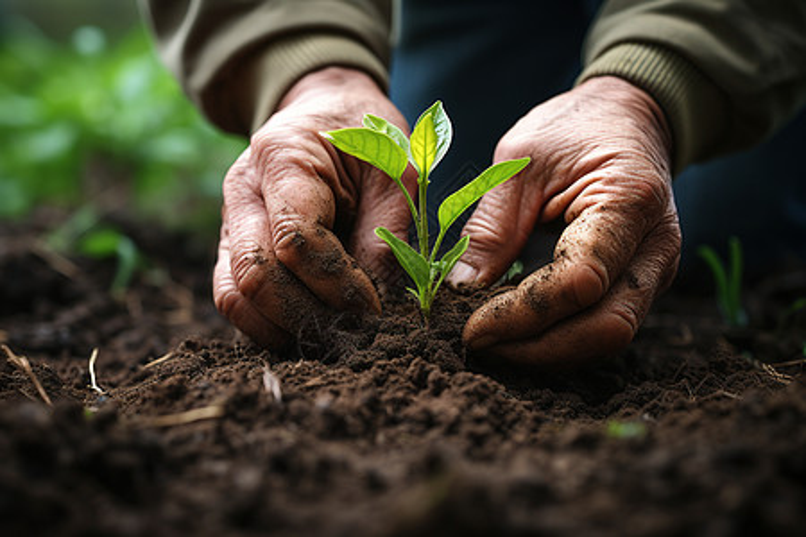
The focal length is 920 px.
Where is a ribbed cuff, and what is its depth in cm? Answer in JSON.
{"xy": [296, 67], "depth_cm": 46.0}
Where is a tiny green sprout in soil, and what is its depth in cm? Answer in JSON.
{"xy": [423, 161], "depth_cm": 35.0}
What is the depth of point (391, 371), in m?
0.34
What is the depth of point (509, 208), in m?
0.38
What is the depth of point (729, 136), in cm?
48.6
